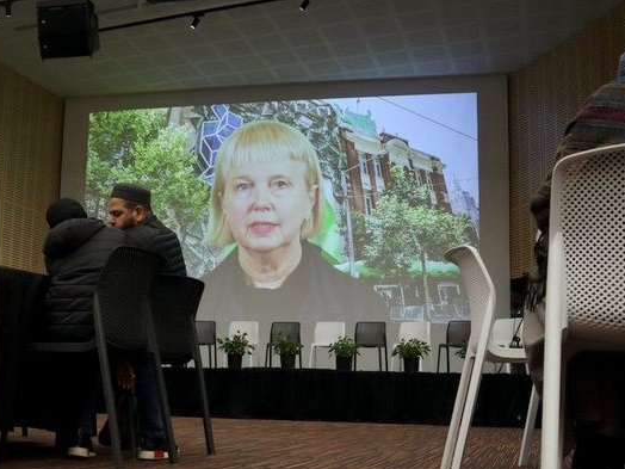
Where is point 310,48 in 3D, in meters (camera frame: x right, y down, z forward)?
(-0.02, -2.08, 8.59)

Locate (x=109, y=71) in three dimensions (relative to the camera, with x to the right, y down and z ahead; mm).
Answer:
(-2501, -2008, 9320)

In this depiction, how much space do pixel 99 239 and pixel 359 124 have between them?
678 cm

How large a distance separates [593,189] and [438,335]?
7349 millimetres

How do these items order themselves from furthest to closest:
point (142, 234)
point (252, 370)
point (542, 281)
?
point (252, 370)
point (142, 234)
point (542, 281)

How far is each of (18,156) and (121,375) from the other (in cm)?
743

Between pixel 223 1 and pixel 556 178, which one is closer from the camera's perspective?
pixel 556 178

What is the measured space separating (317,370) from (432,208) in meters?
3.26

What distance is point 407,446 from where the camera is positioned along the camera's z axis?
3.79 m

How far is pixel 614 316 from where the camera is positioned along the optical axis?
57.8 inches

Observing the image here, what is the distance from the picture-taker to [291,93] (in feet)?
31.4

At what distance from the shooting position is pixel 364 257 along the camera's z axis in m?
9.02

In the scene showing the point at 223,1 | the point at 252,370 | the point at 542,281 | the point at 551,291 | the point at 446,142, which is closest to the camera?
the point at 551,291

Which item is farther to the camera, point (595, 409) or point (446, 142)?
point (446, 142)

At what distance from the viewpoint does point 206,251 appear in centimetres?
937

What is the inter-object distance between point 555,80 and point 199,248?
4.55 metres

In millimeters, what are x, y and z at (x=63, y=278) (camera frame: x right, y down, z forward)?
(-900, 159, 2715)

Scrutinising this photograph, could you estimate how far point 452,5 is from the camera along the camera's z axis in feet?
24.9

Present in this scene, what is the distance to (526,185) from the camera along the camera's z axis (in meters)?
8.77

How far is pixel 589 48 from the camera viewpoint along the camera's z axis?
8.08 m

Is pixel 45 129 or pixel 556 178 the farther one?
pixel 45 129

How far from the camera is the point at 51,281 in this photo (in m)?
2.73

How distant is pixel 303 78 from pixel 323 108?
44 cm
